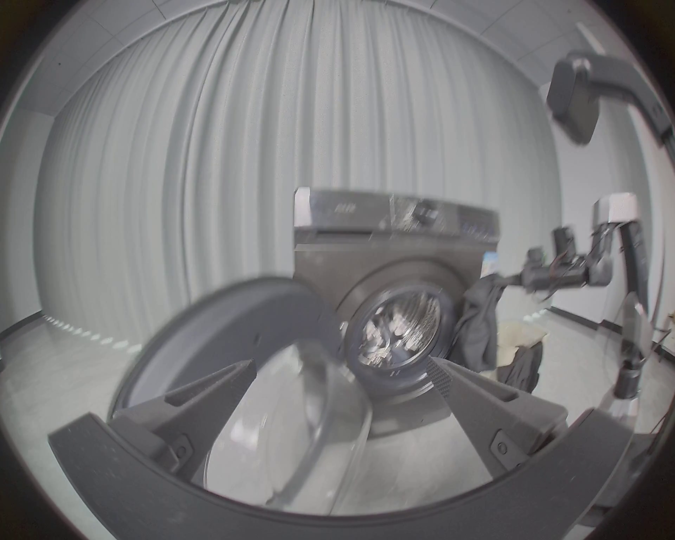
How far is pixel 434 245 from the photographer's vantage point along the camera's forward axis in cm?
41.3

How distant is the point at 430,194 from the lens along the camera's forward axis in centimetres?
94.9

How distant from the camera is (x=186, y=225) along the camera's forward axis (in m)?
0.743

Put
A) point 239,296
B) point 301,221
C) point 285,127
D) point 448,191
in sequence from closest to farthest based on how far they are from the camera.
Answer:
1. point 239,296
2. point 301,221
3. point 285,127
4. point 448,191

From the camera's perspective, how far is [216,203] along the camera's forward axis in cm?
78.1

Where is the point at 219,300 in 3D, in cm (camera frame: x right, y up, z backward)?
(-9.6, -2.6, -13.2)

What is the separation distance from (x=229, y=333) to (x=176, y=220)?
0.996m

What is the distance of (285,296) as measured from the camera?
0.196 metres

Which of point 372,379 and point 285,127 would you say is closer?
point 372,379

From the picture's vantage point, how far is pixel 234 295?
0.143m

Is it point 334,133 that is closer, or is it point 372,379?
point 372,379

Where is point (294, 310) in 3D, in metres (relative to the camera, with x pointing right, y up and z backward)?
(-0.053, -0.050, -0.214)

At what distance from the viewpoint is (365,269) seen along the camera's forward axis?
1.343 feet

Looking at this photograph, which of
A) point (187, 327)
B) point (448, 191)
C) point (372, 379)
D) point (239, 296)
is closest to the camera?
point (187, 327)

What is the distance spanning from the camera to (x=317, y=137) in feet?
2.599

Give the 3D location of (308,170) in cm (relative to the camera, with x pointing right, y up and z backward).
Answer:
(-14.3, 48.7, -82.3)

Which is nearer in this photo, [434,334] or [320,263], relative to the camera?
[320,263]

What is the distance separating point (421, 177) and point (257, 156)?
2.978 ft

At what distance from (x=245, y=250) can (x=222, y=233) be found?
0.151m

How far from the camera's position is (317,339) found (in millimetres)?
284

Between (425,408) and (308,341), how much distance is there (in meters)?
0.625

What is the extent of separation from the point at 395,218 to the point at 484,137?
1350mm

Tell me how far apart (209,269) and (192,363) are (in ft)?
3.062
